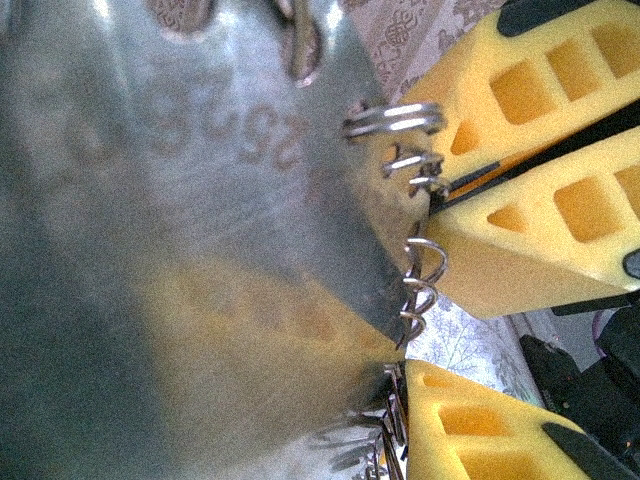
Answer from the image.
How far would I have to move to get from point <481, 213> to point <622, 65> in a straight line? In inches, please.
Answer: roughly 1.7 inches
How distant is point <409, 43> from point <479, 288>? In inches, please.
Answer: roughly 19.8 inches
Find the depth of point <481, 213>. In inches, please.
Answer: roughly 2.5 inches
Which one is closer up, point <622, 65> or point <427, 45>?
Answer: point <622, 65>
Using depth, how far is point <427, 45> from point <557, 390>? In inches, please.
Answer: roughly 16.9 inches
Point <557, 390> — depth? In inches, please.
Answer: roughly 15.3 inches
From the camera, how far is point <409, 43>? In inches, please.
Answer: roughly 19.7 inches
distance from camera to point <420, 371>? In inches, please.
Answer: roughly 3.2 inches
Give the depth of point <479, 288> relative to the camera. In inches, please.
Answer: roughly 3.1 inches
